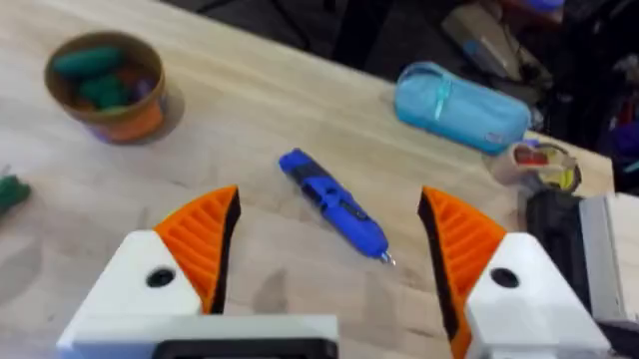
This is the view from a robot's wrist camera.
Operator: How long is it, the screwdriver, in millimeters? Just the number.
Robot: 226
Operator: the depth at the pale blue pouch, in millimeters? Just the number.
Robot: 607
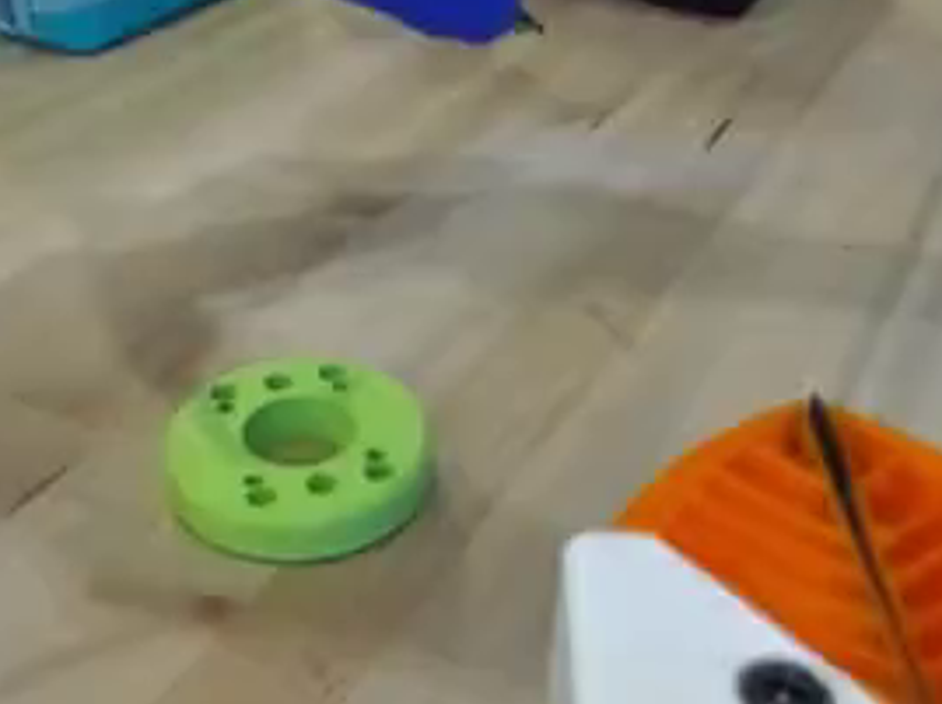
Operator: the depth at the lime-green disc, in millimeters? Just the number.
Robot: 433
